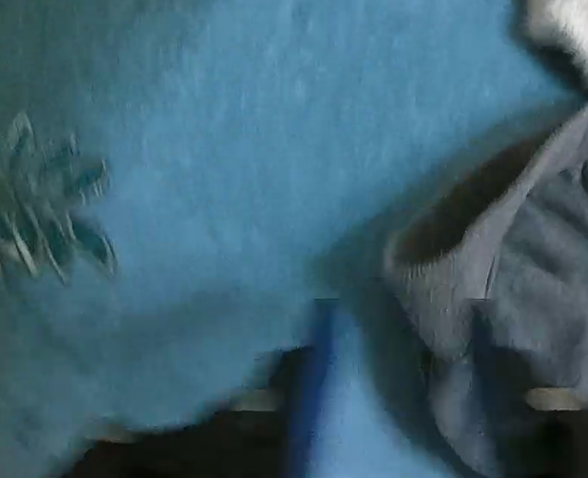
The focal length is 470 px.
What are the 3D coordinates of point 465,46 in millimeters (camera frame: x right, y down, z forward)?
(82, -94, 203)

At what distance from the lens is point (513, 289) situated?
192 millimetres

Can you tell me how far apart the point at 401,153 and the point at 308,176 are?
0.044m

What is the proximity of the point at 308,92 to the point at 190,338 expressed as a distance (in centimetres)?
11.5

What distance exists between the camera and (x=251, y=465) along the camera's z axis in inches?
2.76

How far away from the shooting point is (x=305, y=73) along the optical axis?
0.195 metres

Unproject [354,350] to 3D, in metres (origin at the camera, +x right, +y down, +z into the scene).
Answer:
(0.025, 0.049, 0.200)

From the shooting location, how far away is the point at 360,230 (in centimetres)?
19.9

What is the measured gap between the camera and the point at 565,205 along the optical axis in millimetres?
188

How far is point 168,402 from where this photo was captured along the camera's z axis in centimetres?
18.6

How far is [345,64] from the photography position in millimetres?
196

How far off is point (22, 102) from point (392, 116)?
169 millimetres

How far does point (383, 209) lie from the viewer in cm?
19.9

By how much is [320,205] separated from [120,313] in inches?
3.80

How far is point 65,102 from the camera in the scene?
0.179 m

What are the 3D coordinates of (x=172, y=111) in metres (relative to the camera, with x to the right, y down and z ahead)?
(-0.053, -0.051, 0.187)

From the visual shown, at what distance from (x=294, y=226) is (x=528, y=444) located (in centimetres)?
14.0

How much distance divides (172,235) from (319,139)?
0.242 ft
